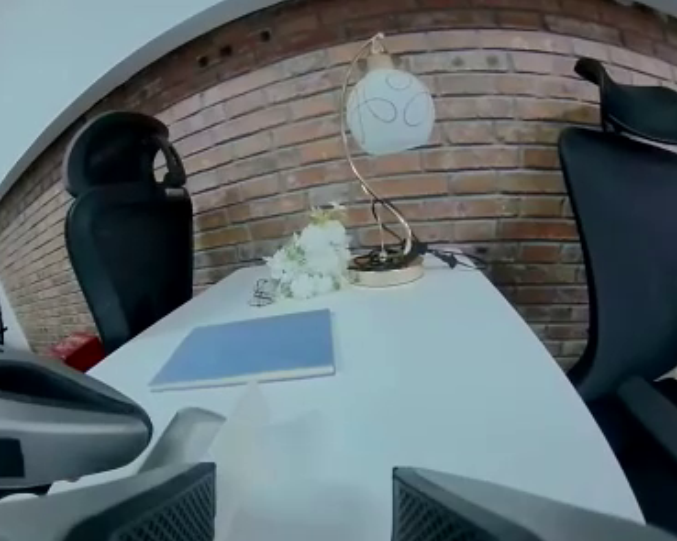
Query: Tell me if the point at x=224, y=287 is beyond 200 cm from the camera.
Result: No.
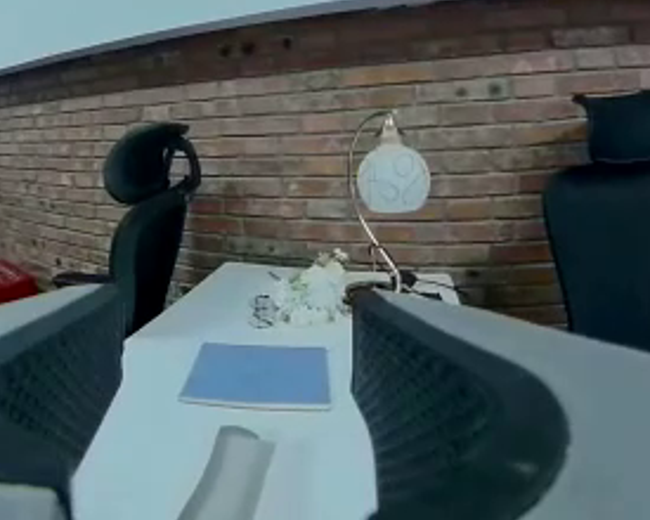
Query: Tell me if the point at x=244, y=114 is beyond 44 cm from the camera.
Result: Yes.
